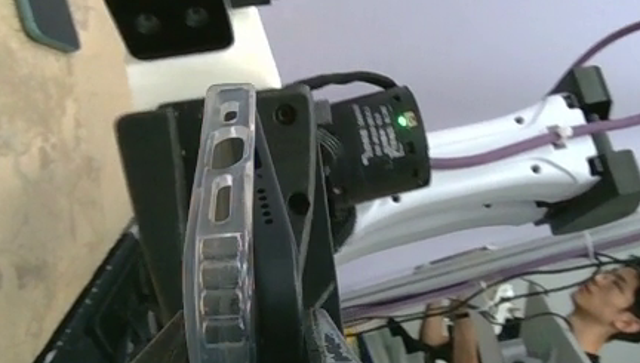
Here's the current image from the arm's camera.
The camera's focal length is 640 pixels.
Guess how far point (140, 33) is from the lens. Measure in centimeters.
23.6
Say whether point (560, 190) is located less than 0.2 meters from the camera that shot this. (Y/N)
N
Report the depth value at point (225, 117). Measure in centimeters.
13.0
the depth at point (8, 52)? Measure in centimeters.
47.6
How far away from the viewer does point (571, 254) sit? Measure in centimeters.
81.5
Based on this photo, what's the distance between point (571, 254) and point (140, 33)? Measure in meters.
0.710
